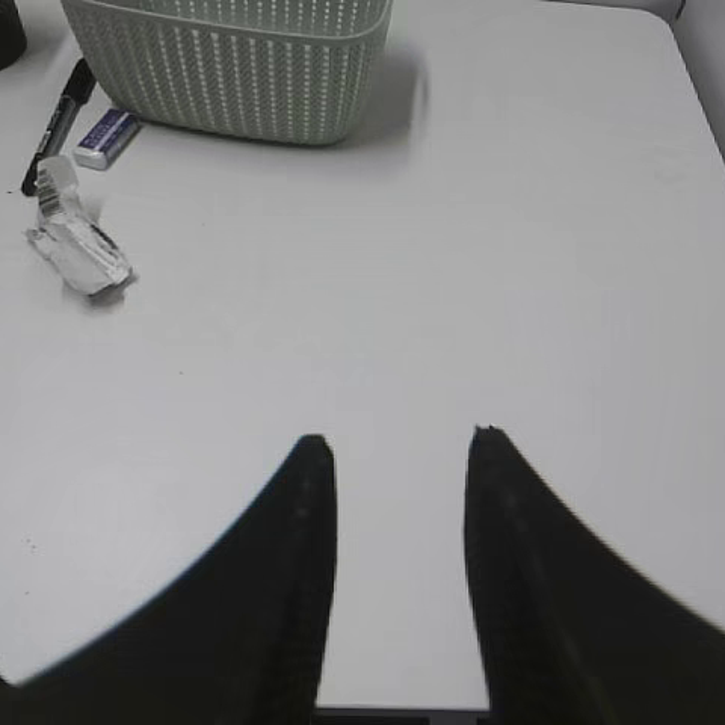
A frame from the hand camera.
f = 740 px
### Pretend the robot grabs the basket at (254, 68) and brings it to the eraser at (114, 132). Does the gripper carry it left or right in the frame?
left

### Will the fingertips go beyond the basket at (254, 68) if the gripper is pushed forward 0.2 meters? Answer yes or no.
No

